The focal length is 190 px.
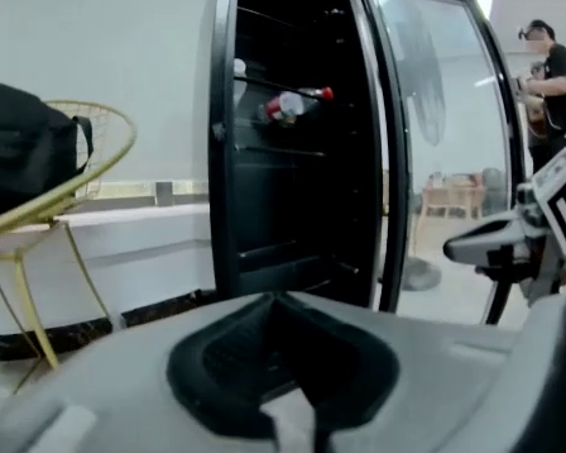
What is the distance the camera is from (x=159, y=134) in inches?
25.61

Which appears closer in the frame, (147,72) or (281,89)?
(281,89)

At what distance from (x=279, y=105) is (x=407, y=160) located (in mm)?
351

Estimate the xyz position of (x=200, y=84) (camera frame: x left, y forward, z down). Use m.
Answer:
(0.396, 0.719, -0.685)

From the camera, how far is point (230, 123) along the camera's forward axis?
0.725ft

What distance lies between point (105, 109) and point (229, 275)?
1.850ft

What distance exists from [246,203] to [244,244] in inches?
5.41

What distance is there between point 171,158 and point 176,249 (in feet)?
1.313

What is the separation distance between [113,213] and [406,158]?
2.876 feet

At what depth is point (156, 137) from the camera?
2.104 ft

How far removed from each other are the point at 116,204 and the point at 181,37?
0.855 m

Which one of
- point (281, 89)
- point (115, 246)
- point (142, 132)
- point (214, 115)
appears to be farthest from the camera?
point (142, 132)

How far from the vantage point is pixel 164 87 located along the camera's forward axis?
60.9 cm

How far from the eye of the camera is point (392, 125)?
0.337 metres

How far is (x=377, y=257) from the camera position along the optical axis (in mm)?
442

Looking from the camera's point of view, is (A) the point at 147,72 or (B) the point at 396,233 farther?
(A) the point at 147,72

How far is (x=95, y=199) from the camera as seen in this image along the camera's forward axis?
53.9 centimetres

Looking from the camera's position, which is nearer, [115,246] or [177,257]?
[115,246]

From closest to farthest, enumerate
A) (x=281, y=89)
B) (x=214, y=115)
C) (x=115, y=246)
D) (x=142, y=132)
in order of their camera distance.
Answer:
1. (x=214, y=115)
2. (x=281, y=89)
3. (x=115, y=246)
4. (x=142, y=132)

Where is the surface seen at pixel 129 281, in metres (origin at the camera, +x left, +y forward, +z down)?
(0.502, 0.521, 0.200)

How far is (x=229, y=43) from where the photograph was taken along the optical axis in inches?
7.53

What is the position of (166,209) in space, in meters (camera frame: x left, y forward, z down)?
(0.475, 0.694, -0.060)

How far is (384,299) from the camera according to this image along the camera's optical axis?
42.3 centimetres
